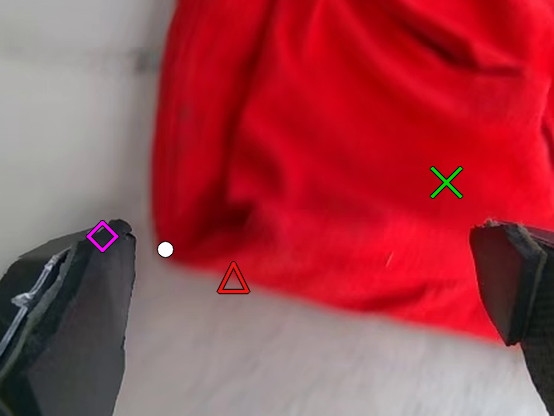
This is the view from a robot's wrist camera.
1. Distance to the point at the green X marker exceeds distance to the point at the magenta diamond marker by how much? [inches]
Compared with the point at the magenta diamond marker, the point at the green X marker is farther from the lens by 2.5 inches.
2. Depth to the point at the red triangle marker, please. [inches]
Measured from the camera, the point at the red triangle marker is 4.2 inches away.
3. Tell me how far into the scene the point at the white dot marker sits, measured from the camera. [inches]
Measured from the camera, the point at the white dot marker is 4.2 inches away.
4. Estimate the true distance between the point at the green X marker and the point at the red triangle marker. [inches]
A string stretched from the point at the green X marker to the point at the red triangle marker would measure 2.9 inches.
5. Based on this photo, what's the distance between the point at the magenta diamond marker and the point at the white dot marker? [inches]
Measured in 3D, the distance from the point at the magenta diamond marker to the point at the white dot marker is 1.0 inches.
